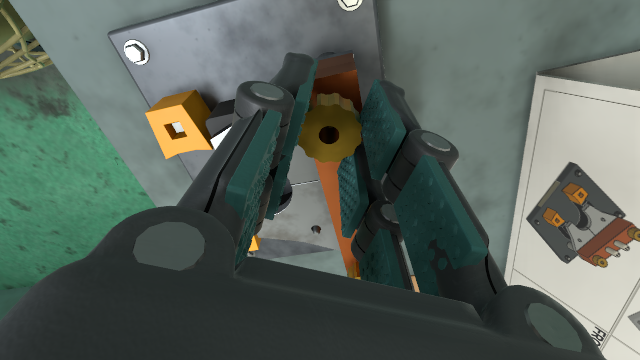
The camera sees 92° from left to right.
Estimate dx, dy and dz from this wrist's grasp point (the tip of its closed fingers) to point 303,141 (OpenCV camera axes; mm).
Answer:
(-10, 0, 4)

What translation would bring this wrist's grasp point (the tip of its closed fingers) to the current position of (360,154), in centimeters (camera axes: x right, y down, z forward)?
(1.4, 0.5, 0.8)

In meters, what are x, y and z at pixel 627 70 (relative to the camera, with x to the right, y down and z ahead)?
(0.215, -0.077, 0.217)

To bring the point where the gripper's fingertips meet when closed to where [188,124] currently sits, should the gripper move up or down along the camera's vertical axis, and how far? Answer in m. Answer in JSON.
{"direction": "up", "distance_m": 0.020}

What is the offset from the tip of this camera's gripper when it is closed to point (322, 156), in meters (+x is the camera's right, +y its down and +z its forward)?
(-0.002, 0.006, 0.009)

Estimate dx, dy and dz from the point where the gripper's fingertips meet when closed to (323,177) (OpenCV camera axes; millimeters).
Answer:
(-1, 15, 48)

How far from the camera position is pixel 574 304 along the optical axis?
282 mm

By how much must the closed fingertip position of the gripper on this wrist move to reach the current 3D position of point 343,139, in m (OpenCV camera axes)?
(0.007, -0.001, 0.003)

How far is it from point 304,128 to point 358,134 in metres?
0.023

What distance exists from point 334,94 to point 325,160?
29mm

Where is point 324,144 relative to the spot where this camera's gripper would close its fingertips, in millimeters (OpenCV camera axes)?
(-1, 1, 5)

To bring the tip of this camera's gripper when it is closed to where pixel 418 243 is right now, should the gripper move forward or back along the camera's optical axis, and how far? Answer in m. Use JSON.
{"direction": "back", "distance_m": 0.051}

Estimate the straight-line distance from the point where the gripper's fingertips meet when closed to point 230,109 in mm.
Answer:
101

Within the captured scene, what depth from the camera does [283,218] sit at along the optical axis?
23.6cm

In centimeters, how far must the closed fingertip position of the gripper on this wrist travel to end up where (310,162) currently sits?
7.8

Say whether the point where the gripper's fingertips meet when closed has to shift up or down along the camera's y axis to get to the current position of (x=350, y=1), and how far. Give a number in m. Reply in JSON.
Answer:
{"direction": "up", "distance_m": 0.086}

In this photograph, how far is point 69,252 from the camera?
65.65 inches

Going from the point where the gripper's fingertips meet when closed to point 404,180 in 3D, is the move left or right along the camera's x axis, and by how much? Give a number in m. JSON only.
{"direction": "right", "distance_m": 0.022}

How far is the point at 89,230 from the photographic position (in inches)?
61.50
